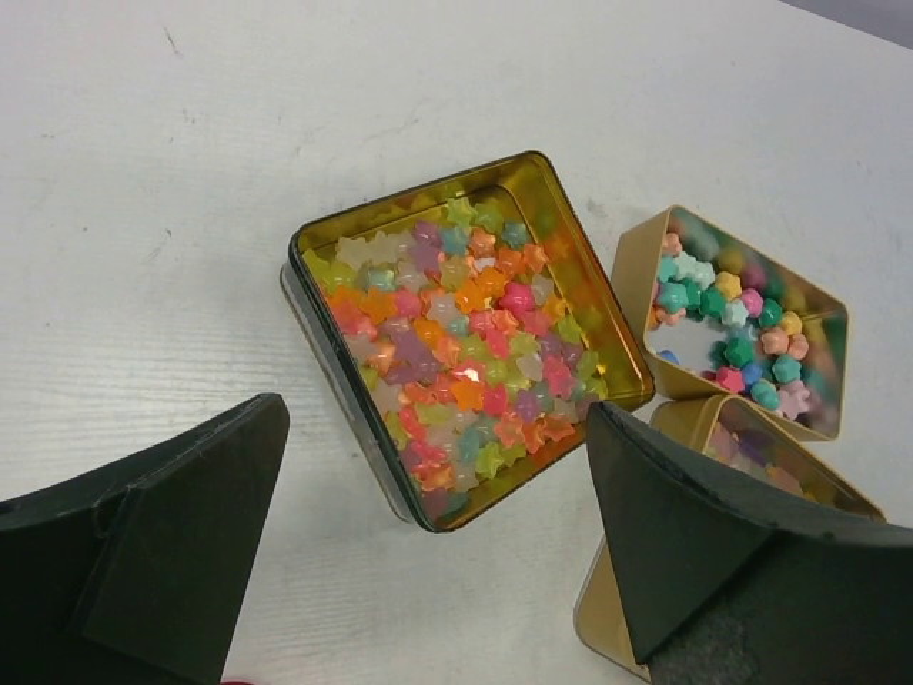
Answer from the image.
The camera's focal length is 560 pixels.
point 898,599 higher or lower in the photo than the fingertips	lower
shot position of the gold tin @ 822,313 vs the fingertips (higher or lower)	higher
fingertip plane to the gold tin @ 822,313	0.232 m
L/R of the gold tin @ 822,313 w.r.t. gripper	right
